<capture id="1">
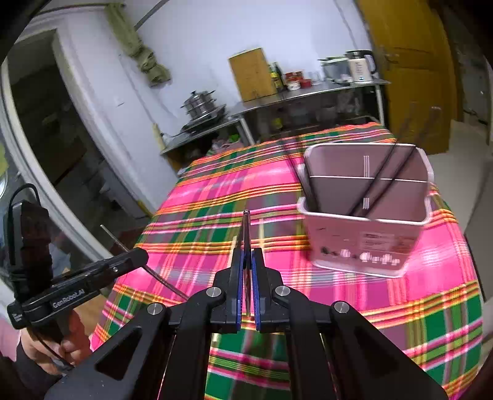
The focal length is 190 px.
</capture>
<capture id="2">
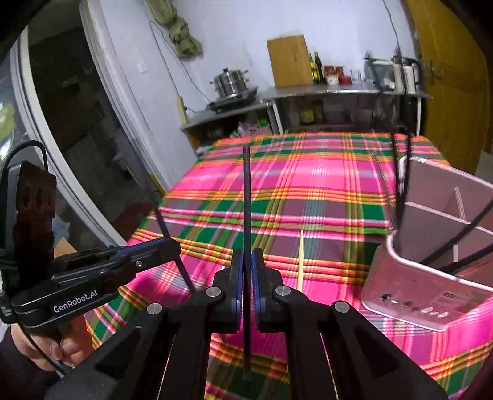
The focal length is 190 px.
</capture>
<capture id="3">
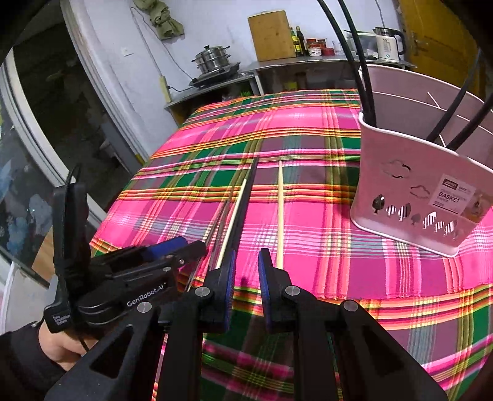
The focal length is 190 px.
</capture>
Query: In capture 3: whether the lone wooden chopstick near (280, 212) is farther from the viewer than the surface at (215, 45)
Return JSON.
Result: {"answer": false}
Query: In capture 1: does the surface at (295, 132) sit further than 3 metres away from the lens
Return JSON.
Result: {"answer": false}
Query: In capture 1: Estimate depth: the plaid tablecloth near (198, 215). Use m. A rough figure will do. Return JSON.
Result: {"answer_m": 0.5}
